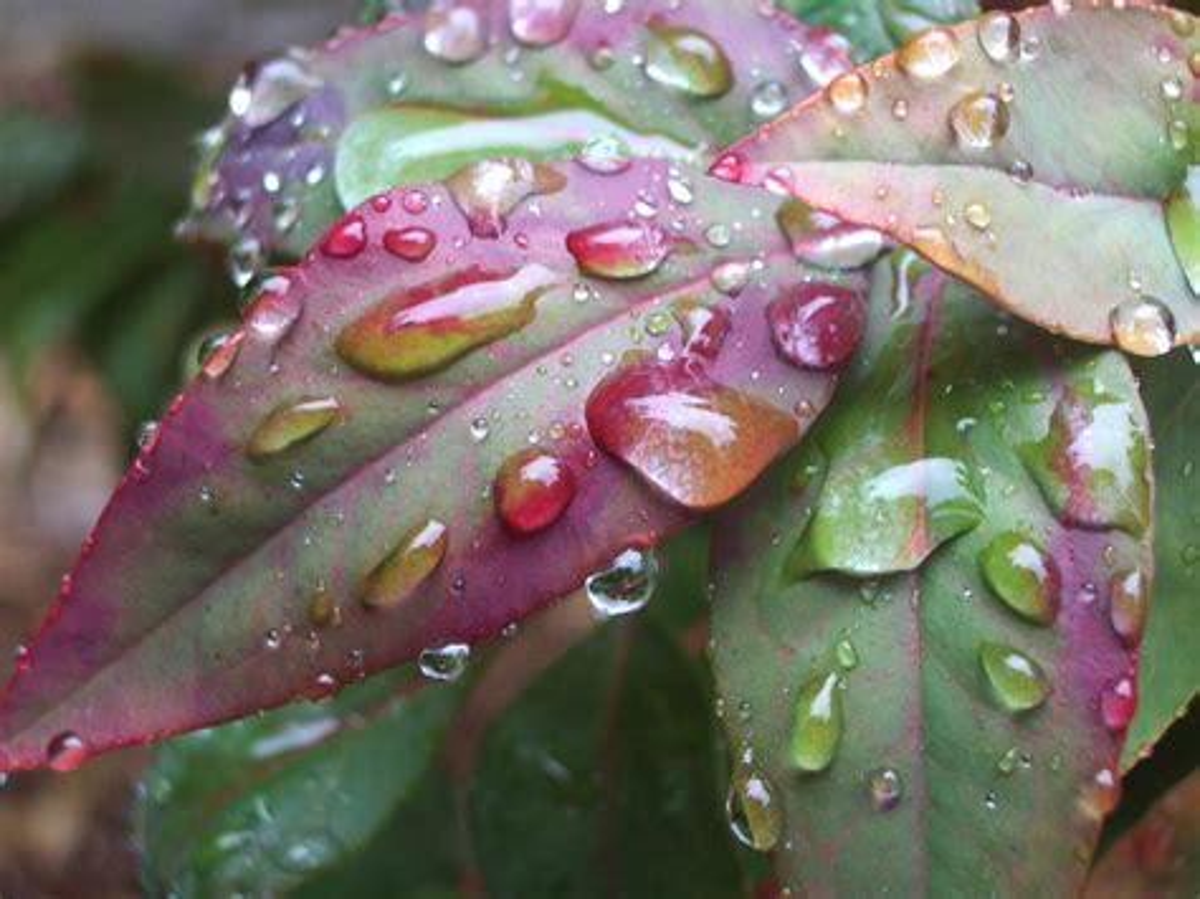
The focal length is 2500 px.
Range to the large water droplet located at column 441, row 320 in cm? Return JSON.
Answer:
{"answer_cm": 16.7}
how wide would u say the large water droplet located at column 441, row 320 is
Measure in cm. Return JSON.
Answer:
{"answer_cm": 0.5}
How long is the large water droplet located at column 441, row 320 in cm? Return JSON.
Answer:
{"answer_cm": 1.5}
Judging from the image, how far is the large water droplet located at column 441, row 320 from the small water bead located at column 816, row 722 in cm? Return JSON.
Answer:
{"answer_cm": 3.7}
